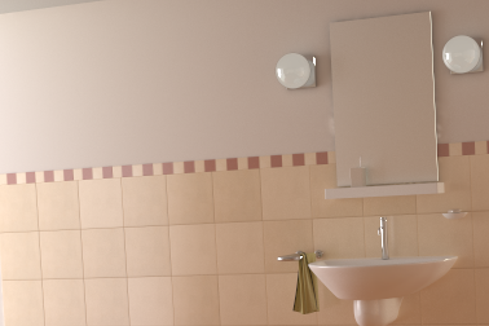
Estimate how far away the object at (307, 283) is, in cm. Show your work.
Edges: (306, 253), (301, 313)
Real span ≈ 29.3 cm
Apparent span = √((306 − 301)² + (313 − 253)²) = 60 px
Focal length ≈ 1150 px
Depth = focal length × real span ÷ apparent span = 1150 × 29.3 ÷ 60 = 561.6 cm
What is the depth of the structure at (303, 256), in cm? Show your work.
Edges: (277, 256), (323, 256)
Real span ≈ 22.4 cm
Apparent span = 323 − 277 = 46 px
Depth = focal length × real span ÷ apparent span = 1150 × 22.4 ÷ 46 = 560.0 cm
